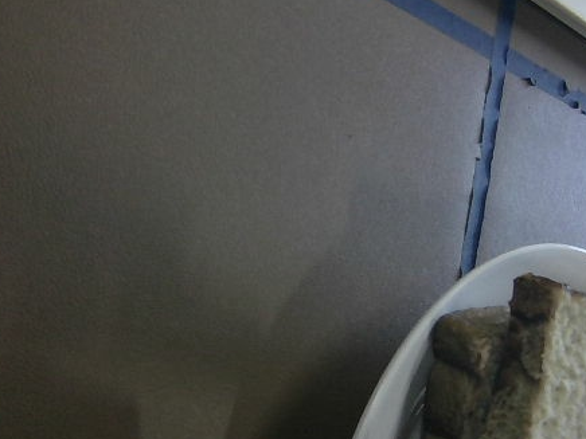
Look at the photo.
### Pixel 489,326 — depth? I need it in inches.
7.3 inches.

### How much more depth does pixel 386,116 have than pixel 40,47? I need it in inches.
2.5 inches.

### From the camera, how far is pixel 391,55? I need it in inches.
8.8 inches.

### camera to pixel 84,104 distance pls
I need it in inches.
6.5 inches.

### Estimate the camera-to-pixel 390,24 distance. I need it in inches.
8.7 inches.

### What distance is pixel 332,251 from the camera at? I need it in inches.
8.2 inches.

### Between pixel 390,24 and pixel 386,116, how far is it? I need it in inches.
1.3 inches.

